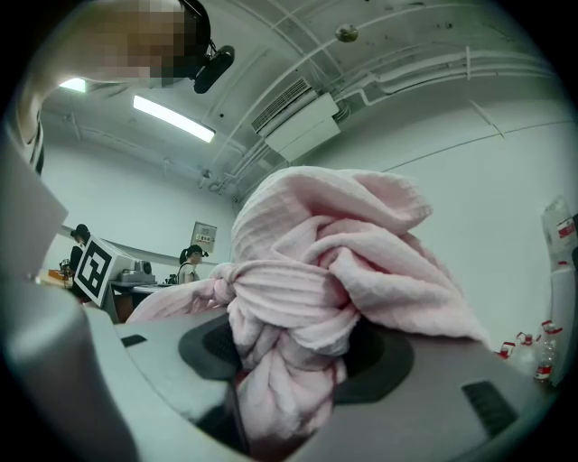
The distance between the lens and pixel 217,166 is 2.45m.
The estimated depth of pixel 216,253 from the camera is 2.65m.
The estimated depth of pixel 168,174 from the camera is 2.08m.
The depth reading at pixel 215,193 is 2.88m.
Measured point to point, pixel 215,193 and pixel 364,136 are 3.09m apart.
